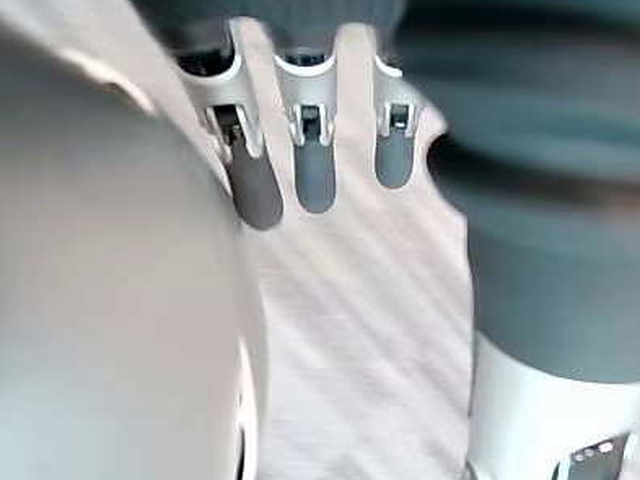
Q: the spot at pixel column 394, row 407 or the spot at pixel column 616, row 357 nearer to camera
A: The spot at pixel column 616, row 357 sits closer.
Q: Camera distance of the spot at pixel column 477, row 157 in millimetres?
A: The depth is 88 millimetres.
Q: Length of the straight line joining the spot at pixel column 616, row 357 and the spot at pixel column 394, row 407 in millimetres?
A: About 592 millimetres apart.
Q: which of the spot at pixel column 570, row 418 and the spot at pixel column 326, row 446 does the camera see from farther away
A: The spot at pixel column 326, row 446 lies farther out.
